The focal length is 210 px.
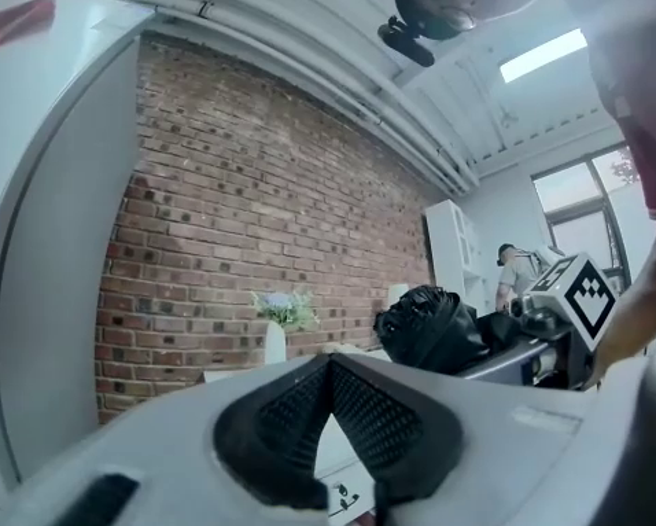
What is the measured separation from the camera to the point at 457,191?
8.344ft

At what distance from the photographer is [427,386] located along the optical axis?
67mm

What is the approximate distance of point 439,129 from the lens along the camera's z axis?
198.8cm

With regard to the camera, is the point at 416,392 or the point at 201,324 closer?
the point at 416,392

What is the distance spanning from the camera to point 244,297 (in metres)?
0.81

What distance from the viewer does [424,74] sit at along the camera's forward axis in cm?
124.5

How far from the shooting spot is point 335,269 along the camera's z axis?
3.739ft

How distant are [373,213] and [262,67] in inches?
52.65

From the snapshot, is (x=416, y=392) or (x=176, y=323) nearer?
(x=416, y=392)

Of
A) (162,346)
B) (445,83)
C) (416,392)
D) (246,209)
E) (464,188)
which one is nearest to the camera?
(416,392)

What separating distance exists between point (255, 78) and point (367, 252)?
1376 millimetres

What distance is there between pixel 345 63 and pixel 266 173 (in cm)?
136.2

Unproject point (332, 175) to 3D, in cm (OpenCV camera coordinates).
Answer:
(3.4, -56.8, 127.2)

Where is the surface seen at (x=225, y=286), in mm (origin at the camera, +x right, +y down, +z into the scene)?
(-409, 96, 775)

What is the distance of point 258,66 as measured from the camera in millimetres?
1060

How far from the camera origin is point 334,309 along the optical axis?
108.4cm

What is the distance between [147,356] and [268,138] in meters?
1.17

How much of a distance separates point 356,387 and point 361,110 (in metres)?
1.87

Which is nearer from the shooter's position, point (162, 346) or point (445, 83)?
point (162, 346)

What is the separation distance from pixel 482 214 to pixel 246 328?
10.012ft

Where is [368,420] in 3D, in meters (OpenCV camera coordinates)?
(0.017, 0.066, 0.075)

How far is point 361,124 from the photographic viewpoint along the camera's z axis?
1.65 metres

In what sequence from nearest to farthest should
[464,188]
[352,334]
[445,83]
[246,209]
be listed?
1. [246,209]
2. [352,334]
3. [445,83]
4. [464,188]
